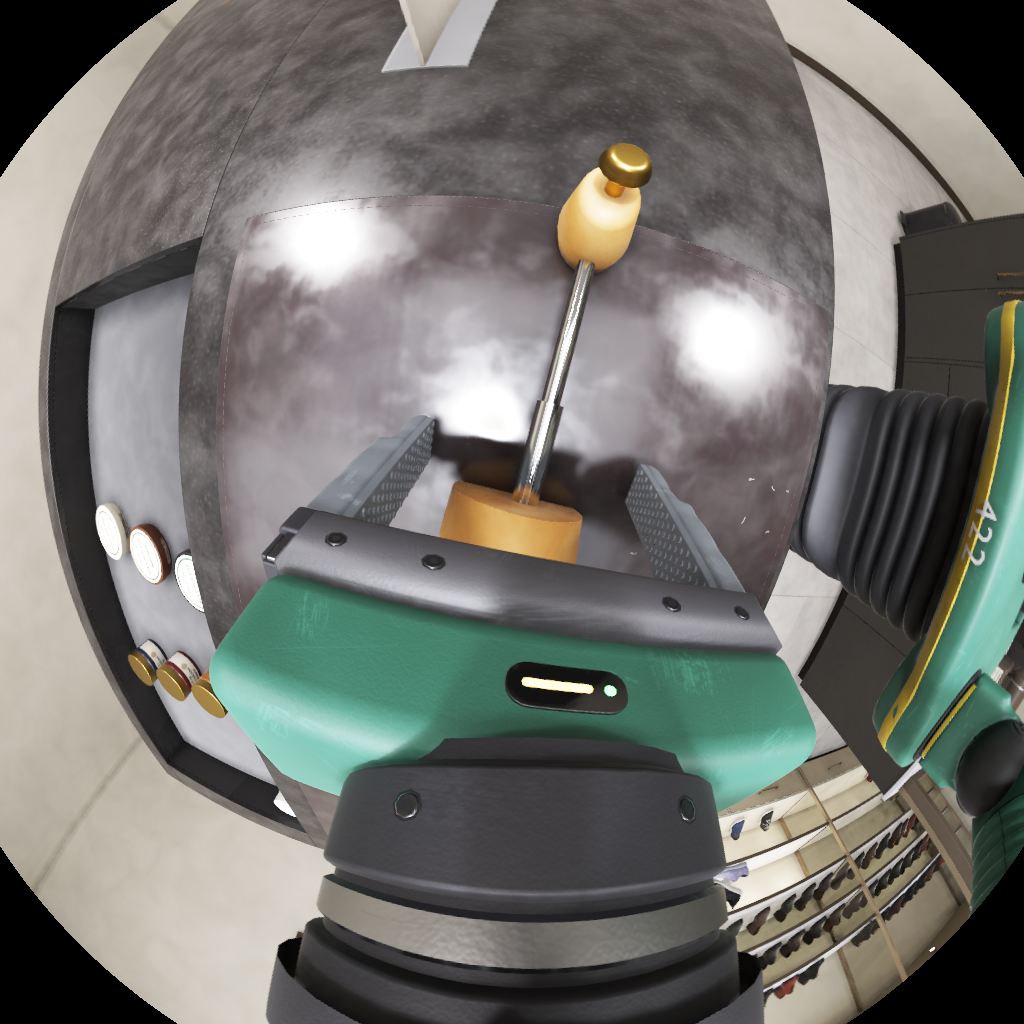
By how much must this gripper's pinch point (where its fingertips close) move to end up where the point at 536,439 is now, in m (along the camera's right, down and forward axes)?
(0.000, -0.007, -0.018)

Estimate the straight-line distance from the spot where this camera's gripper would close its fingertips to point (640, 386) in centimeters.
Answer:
7.2

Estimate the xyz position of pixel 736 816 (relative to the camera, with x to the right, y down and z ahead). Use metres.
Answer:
(1.470, 1.994, 1.501)

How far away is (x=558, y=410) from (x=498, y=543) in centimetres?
6.6

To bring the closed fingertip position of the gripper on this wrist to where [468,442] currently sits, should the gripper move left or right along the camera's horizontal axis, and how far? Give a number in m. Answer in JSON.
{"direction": "left", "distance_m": 0.035}

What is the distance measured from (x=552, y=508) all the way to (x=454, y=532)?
0.05 meters

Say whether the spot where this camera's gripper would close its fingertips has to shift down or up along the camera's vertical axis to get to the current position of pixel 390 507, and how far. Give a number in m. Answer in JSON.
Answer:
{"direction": "down", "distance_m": 0.024}

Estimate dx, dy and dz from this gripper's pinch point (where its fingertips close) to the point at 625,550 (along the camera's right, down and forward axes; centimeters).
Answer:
(5.6, 4.9, 2.9)

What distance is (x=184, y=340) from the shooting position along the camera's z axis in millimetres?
173

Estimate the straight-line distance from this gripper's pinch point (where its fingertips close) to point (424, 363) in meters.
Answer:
0.08

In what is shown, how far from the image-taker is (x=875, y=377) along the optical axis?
101.2 centimetres

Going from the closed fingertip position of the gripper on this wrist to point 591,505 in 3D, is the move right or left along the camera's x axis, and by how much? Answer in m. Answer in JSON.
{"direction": "right", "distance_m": 0.033}

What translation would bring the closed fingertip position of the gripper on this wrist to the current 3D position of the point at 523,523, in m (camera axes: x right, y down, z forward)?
(-0.007, 0.030, -0.039)

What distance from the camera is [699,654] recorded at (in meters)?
0.06

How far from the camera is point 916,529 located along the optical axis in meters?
0.25

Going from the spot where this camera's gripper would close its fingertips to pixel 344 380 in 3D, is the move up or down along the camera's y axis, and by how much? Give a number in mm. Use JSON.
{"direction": "up", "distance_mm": 48}

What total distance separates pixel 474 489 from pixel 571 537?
5.3 cm

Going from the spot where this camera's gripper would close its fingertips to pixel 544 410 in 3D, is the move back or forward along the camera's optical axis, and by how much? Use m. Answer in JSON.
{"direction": "back", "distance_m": 0.022}

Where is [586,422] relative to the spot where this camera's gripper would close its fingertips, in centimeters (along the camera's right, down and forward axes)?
(2.8, -2.2, 0.6)

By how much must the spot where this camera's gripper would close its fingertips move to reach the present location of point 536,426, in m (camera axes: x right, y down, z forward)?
(0.000, -0.013, -0.019)
